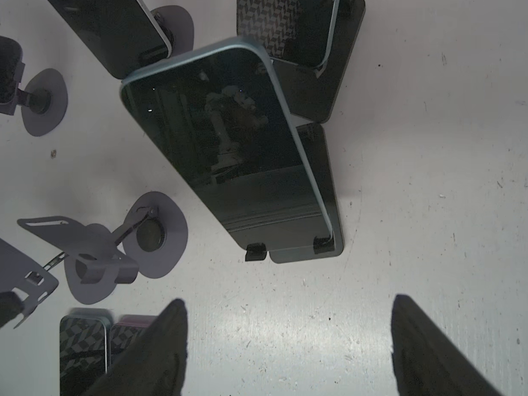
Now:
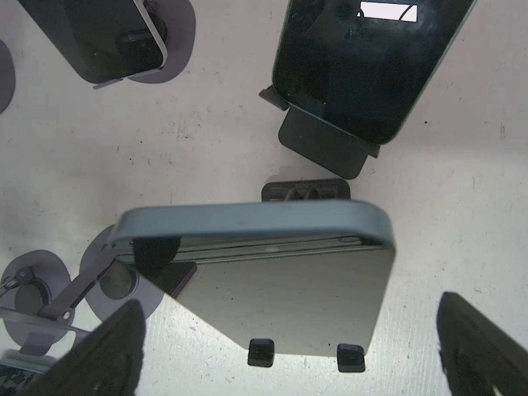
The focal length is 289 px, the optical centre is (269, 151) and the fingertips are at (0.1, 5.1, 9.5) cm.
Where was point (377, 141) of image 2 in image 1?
[314, 64]
